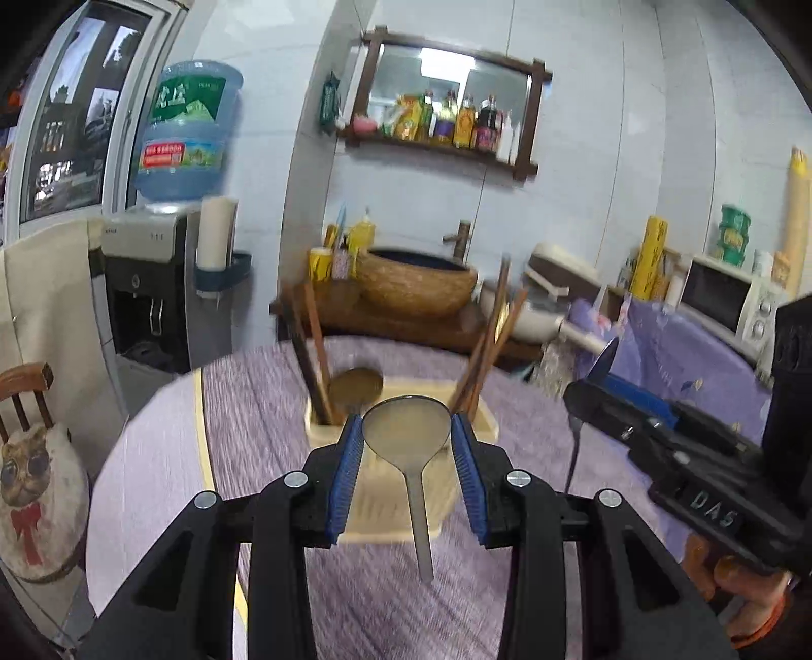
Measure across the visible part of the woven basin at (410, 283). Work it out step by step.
Real size ≈ 33.9 cm
Edges: (357, 273), (471, 294)
Size in the image = √((471 - 357)² + (294 - 273)²) = 116 px
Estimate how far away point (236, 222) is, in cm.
76.9
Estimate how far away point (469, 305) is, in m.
1.076
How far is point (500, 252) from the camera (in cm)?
118.5
